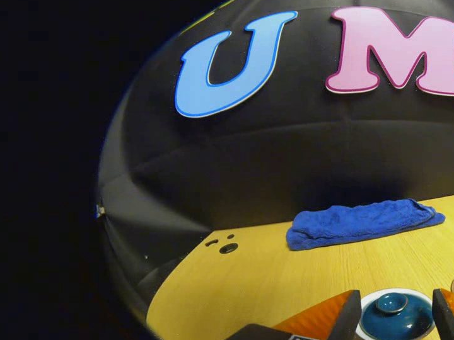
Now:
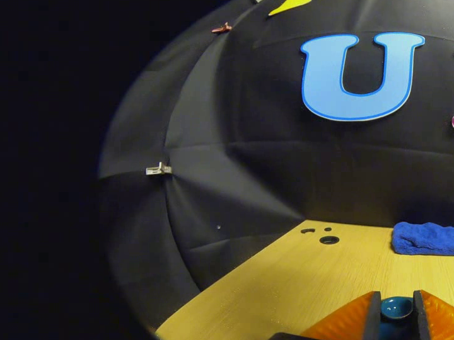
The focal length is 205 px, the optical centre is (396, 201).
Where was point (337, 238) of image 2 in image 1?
[236, 245]
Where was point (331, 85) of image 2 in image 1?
[199, 83]
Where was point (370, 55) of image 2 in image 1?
[238, 43]
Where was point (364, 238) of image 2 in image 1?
[263, 239]
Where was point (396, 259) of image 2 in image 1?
[290, 258]
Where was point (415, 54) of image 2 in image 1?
[284, 29]
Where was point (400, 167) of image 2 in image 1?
[277, 149]
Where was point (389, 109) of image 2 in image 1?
[253, 88]
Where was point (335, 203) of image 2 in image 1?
[229, 206]
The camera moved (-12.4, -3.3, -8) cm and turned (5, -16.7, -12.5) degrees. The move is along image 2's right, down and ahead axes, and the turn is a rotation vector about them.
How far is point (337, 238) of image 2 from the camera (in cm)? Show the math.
Match in image 1: (236, 245)
Lens distortion: too large to triangulate
Estimated depth ≈ 54.1 cm
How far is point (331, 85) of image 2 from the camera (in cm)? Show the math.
Match in image 1: (199, 83)
Lens distortion: too large to triangulate
Estimated depth ≈ 41.3 cm
